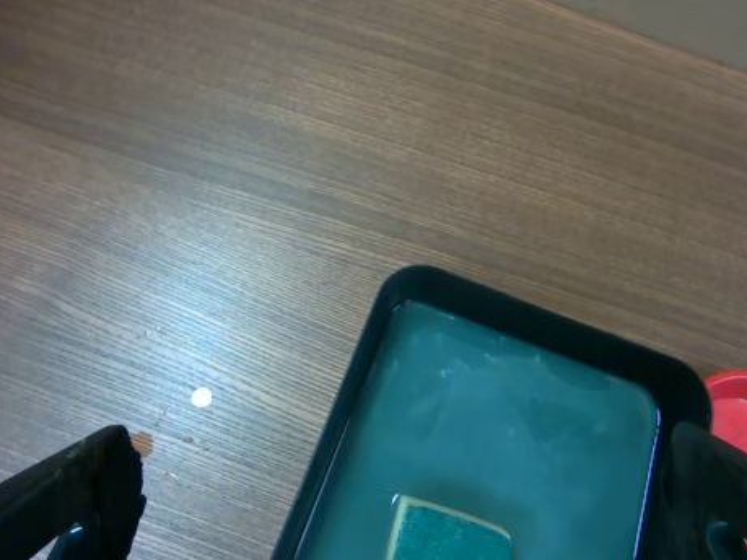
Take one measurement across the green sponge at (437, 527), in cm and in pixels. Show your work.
Physical span ≈ 5.2 cm
Edges: (393, 527), (500, 527)
Span in the image = 500 − 393 = 107 px
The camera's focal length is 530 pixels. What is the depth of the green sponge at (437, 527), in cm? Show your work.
Depth = focal length × physical span ÷ span in the image = 530 × 5.2 ÷ 107 = 25.8 cm
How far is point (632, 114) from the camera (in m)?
0.393
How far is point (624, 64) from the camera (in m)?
0.411
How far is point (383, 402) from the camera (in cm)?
29.9
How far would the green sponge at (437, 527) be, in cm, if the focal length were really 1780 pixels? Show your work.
Depth = focal length × physical span ÷ span in the image = 1780 × 5.2 ÷ 107 = 86.5 cm
